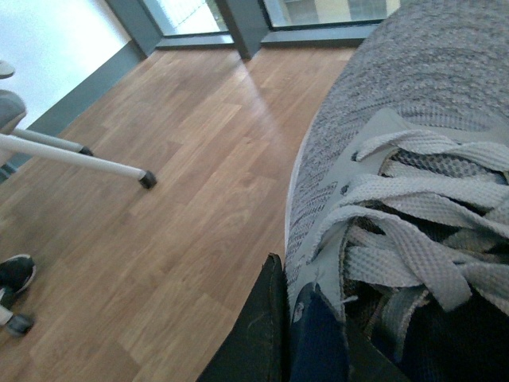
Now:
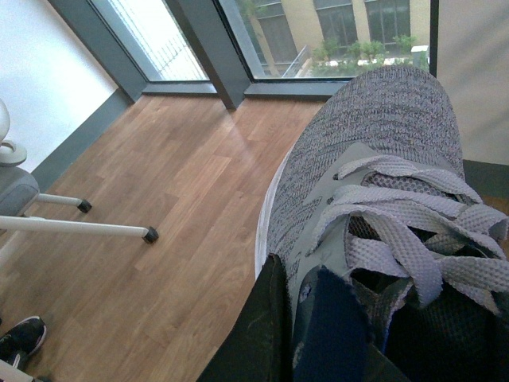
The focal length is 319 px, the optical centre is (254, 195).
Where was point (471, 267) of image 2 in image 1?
on the gripper
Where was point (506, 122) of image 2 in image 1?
out of view
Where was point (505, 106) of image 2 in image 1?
out of view
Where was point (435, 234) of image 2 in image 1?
on the gripper
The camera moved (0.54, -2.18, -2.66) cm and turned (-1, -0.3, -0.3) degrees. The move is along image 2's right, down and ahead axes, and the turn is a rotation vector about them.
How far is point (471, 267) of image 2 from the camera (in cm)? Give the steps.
In image 1: it moves with the camera, so can't triangulate
Depth ≈ 7.2 cm
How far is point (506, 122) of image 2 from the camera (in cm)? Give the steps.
In image 1: out of view, so can't triangulate
Depth ≈ 54.1 cm
